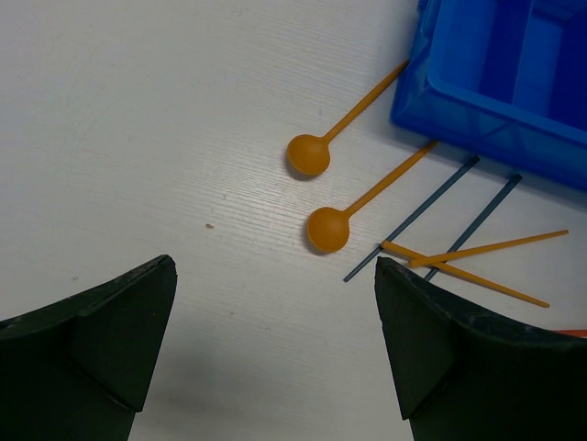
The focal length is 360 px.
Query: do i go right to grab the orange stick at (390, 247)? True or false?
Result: true
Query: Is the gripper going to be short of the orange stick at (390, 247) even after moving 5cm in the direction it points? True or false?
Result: true
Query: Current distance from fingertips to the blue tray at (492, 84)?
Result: About 33.5cm straight-line.
